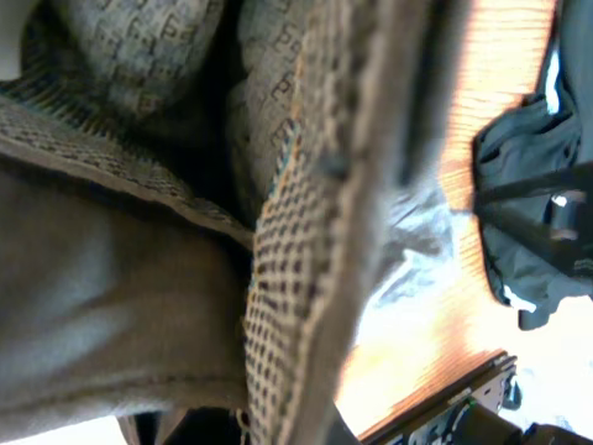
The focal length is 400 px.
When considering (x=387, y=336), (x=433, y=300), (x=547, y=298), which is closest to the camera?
(x=387, y=336)

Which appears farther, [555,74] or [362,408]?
[555,74]

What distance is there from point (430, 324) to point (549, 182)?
27.2 cm

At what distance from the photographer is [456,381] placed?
54.1cm

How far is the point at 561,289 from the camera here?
606 mm

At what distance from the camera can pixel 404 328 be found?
0.447m

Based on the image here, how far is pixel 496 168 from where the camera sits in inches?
18.19

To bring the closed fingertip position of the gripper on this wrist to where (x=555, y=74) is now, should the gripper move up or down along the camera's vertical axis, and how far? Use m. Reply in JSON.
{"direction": "up", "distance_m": 0.212}

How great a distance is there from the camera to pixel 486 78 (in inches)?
17.32

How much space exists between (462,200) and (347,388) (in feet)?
0.783

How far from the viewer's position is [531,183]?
250mm

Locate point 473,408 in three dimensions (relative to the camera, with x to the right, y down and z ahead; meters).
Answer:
(0.215, 0.227, 0.503)

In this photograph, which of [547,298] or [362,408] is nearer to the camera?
[362,408]

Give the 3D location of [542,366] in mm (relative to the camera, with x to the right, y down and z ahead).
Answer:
(417, 245, 709)

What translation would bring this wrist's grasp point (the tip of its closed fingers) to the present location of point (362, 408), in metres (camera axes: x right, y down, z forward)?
(0.078, 0.164, 0.337)

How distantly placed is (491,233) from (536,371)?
1.163 ft

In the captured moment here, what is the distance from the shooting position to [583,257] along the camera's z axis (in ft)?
0.744

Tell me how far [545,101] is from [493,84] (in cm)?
8.2

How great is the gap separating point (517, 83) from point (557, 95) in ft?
0.233

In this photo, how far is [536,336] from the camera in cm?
66.8

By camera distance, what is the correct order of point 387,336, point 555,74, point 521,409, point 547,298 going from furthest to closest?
1. point 521,409
2. point 547,298
3. point 555,74
4. point 387,336

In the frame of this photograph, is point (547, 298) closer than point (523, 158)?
No

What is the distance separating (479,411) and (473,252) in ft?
0.626

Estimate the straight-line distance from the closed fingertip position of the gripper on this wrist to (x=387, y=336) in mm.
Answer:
363

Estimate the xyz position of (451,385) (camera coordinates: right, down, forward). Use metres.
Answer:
(0.199, 0.210, 0.532)

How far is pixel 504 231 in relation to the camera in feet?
0.873
